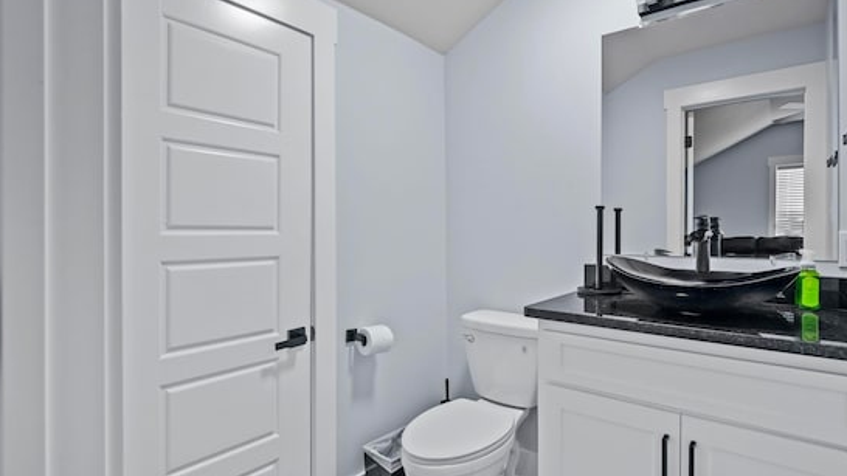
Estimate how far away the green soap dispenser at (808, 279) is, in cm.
147.6
